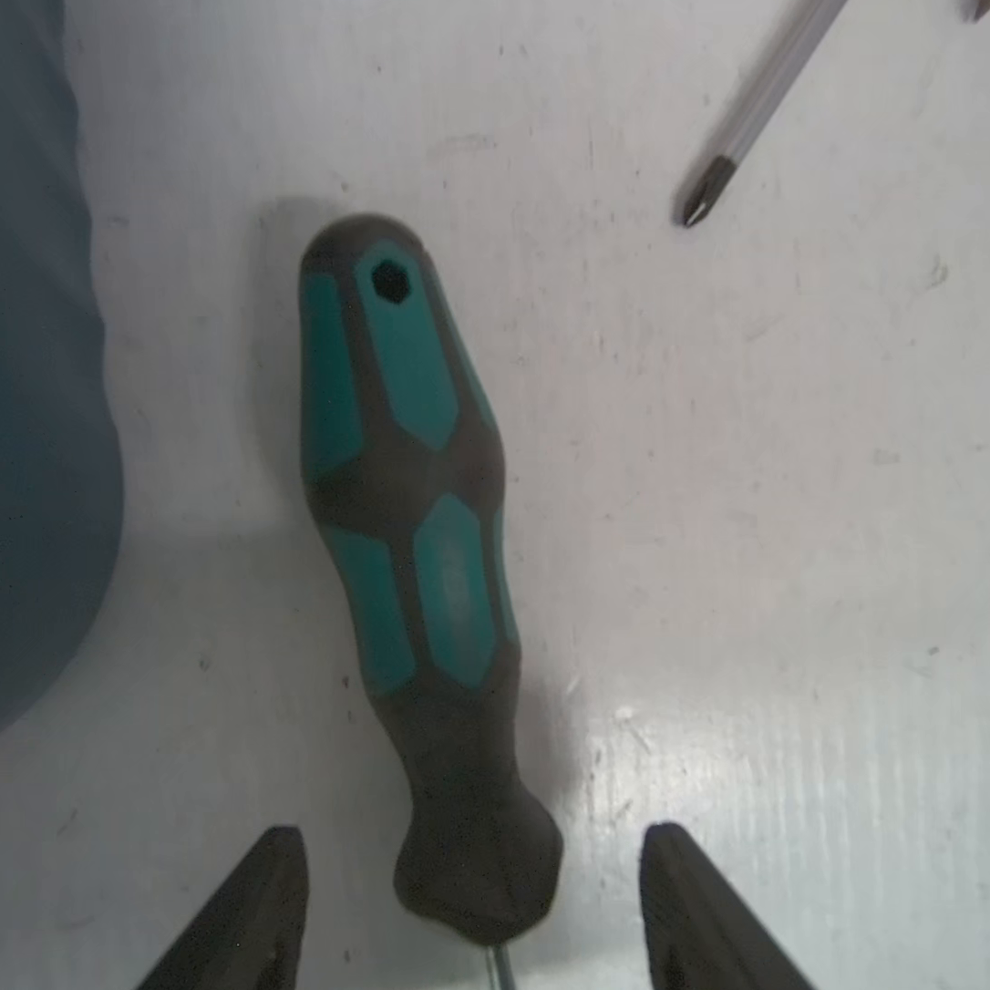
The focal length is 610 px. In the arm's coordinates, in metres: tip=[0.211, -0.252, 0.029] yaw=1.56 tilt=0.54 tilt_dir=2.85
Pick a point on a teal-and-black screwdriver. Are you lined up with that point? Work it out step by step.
Teal-and-black screwdriver: at (406, 522)
Where the gripper would land: (440, 836)
Gap right in the picture ≈ -0.006 m
Gap up in the picture ≈ 0.046 m
Picture right, in the arm's axes = (cos(yaw), sin(yaw)) = (cos(1.56), sin(1.56)) = (0.011, 1.000)
Picture up, in the arm's axes = (-sin(yaw), cos(yaw)) = (-1.000, 0.011)
Move = gap right × picture right + gap up × picture up = -0.006 × (0.011, 1.000) + 0.046 × (-1.000, 0.011) = (-0.046, -0.005) m
Target = tip + move = (0.211, -0.252) + (-0.046, -0.005) = (0.165, -0.257) m
Distance to move = √((-0.046)² + (-0.005)²) = 0.046 m
Lined up (within 0.02 m)? 0.046 ≥ 0.02, so no
